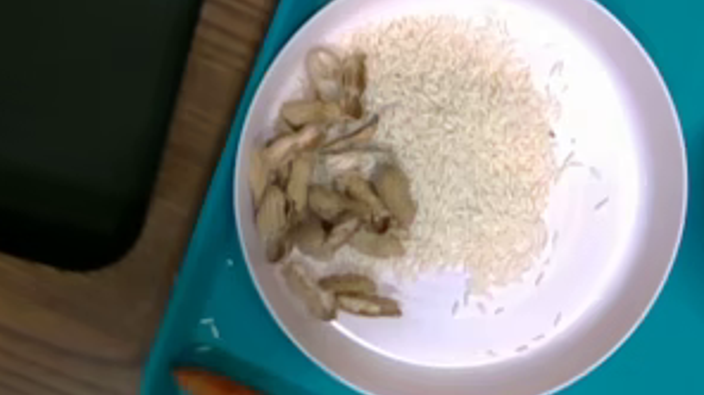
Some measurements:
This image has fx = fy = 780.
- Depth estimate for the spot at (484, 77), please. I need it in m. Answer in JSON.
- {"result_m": 0.327}
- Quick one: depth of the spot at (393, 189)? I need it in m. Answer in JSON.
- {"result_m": 0.315}
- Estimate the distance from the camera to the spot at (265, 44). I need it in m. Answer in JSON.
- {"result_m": 0.314}
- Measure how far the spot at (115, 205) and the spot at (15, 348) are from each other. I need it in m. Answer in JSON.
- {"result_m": 0.077}
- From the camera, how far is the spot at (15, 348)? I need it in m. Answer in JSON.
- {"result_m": 0.333}
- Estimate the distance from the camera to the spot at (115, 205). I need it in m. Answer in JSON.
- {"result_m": 0.329}
